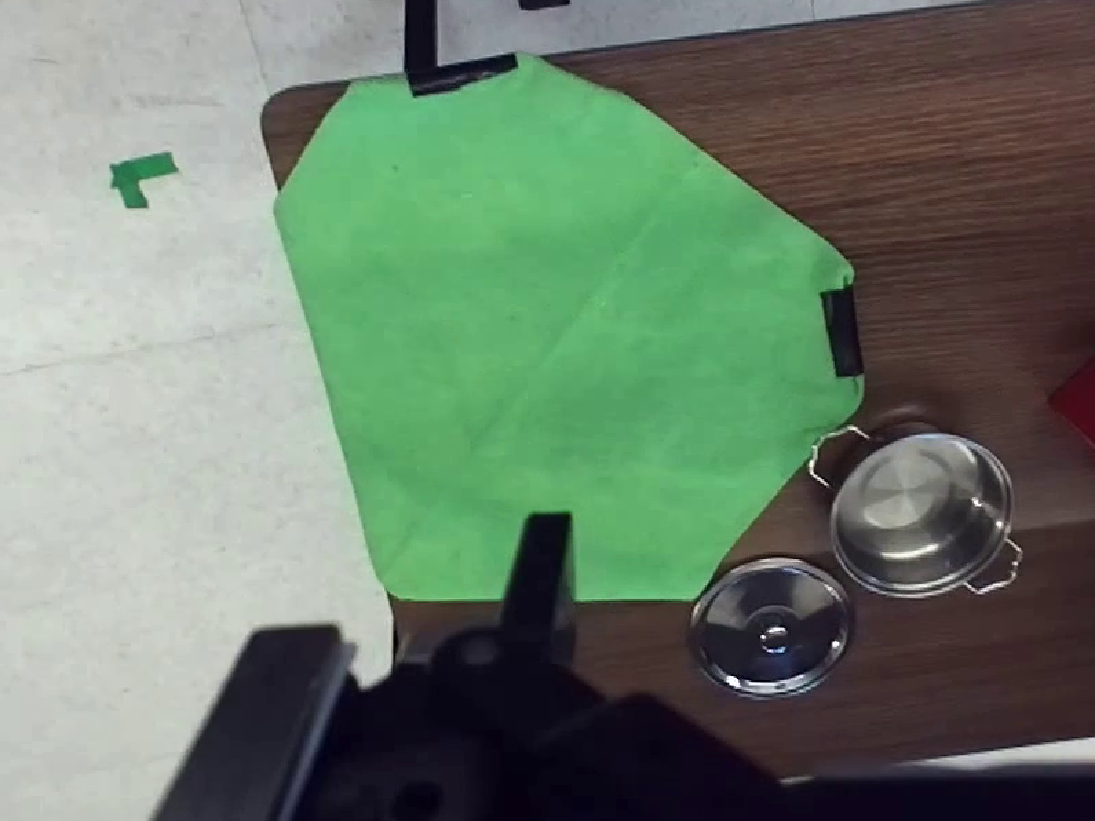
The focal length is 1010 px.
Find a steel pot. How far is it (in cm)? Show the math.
Pixel: (919, 513)
Endpoints: (831, 513), (1013, 505)
Span in the image = sqrt((1013 - 831)^2 + (513 - 505)^2) = 182 px
Physical span: about 9.4 cm
Distance = focal length * physical span / span in the image = 1010 * 9.4 / 182 = 52.2 cm
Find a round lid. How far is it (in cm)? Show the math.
Pixel: (773, 630)
Endpoints: (690, 627), (853, 627)
Span in the image = 853 - 690 = 163 px
Physical span: about 9.3 cm
Distance = focal length * physical span / span in the image = 1010 * 9.3 / 163 = 57.6 cm
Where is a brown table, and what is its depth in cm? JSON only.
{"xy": [1081, 117], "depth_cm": 46.9}
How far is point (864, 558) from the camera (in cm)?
55.2
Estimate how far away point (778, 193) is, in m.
0.475
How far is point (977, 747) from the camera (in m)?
0.629
